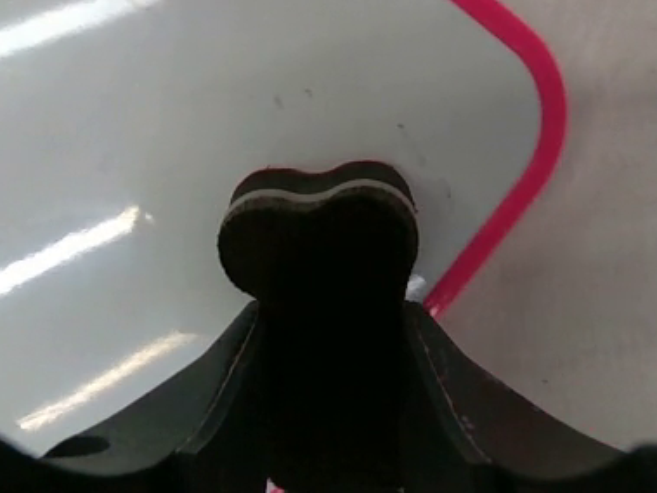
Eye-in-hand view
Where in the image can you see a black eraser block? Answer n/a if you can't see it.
(319, 268)
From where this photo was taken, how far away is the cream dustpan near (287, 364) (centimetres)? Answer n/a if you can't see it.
n/a
